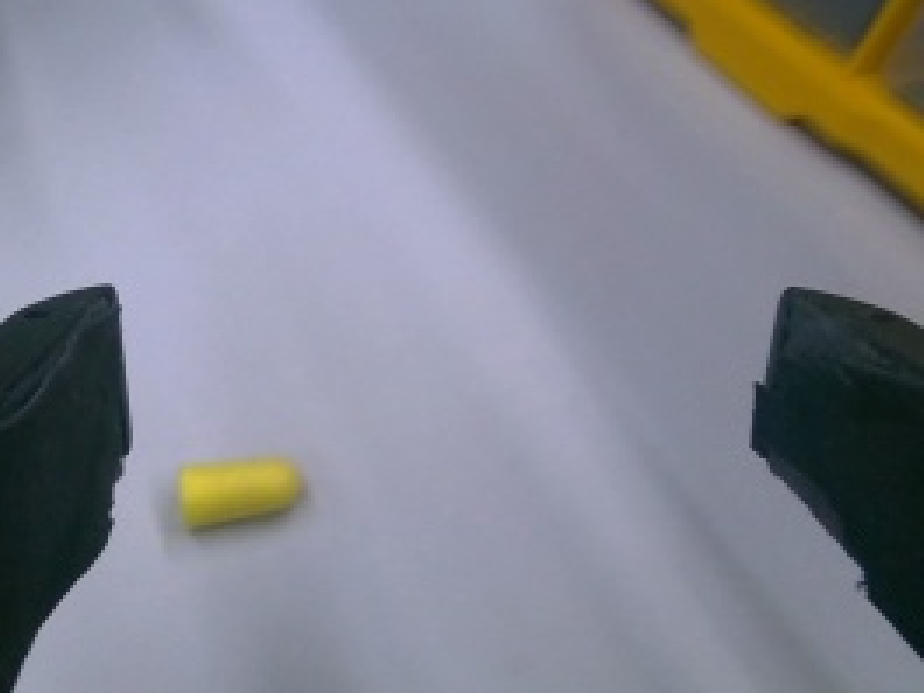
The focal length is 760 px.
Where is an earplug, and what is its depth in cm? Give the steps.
Pixel: (239, 491)
Edges: (178, 499), (307, 486)
Span in pixels = sqrt((307 - 178)^2 + (499 - 486)^2) = 130 px
Real span: about 2.6 cm
Distance from the camera = focal length * real span / span in pixels = 760 * 2.6 / 130 = 15.2 cm
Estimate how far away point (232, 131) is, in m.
0.24
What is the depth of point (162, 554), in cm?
15.1
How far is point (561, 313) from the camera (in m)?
0.20
